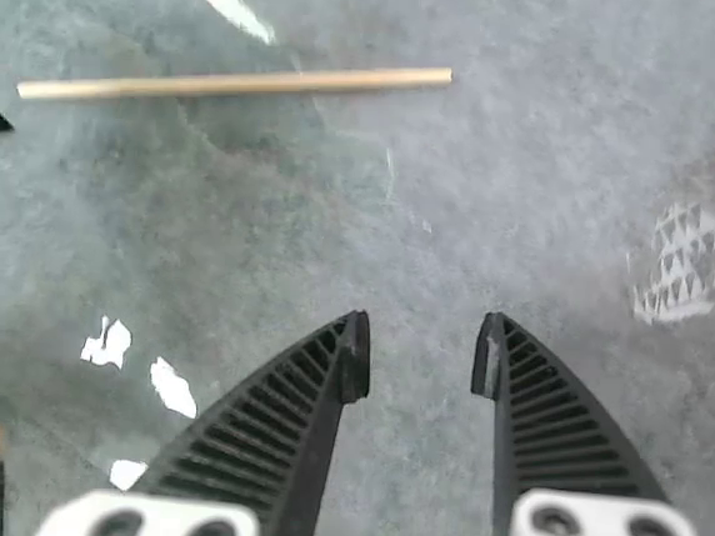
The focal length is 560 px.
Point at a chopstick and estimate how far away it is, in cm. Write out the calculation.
Pixel: (239, 85)
Opposite edges: (18, 91), (451, 77)
Size in pixels = √((451 - 18)² + (91 - 77)²) = 433 px
Real size ≈ 19.9 cm
Depth = focal length × real size / size in pixels = 560 × 19.9 / 433 = 25.7 cm
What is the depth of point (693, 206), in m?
0.250
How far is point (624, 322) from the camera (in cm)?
23.9
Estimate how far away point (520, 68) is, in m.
0.263
